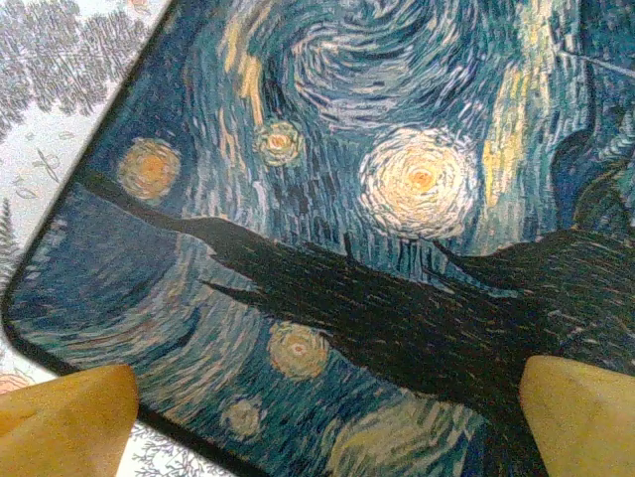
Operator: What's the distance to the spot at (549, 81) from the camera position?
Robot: Approximately 10.3 cm.
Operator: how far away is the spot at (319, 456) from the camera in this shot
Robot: Approximately 9.9 cm.
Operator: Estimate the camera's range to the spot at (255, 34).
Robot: Approximately 11.1 cm.
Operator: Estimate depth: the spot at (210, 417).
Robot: Approximately 10.1 cm.
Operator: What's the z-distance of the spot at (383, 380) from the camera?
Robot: Approximately 9.8 cm.
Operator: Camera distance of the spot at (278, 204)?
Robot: Approximately 10.6 cm.
